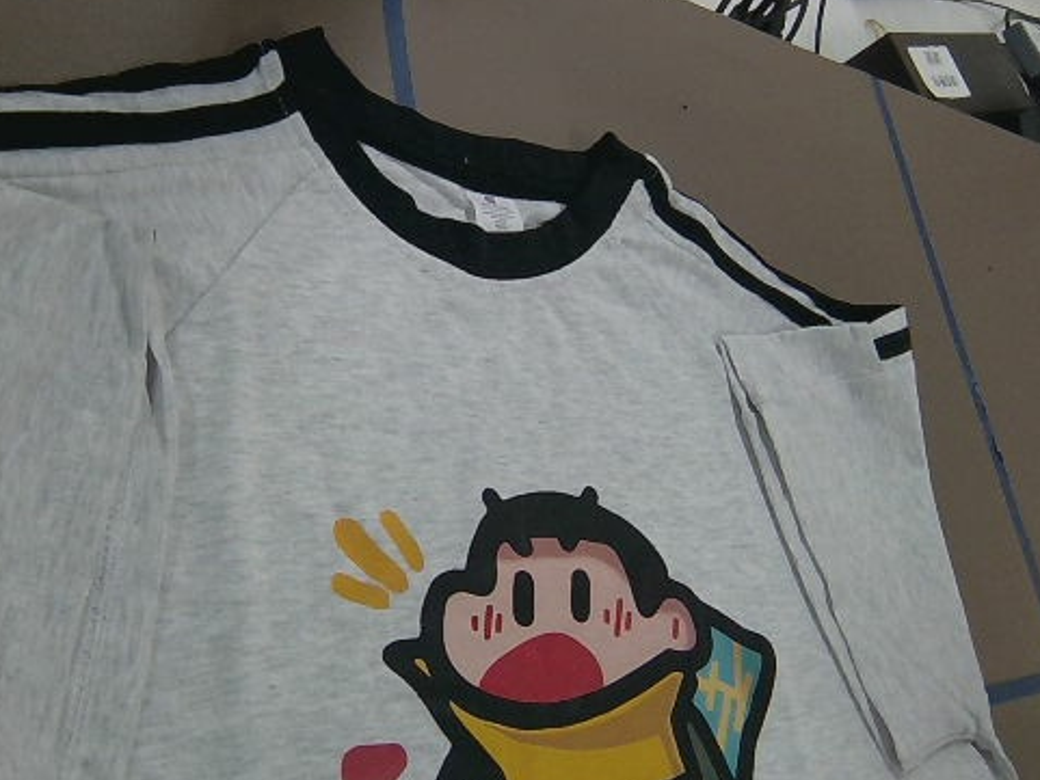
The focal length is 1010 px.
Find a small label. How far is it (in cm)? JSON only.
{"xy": [937, 65], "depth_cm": 85.5}
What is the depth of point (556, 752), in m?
0.35
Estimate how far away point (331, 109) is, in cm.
39.0
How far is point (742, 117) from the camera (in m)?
0.57
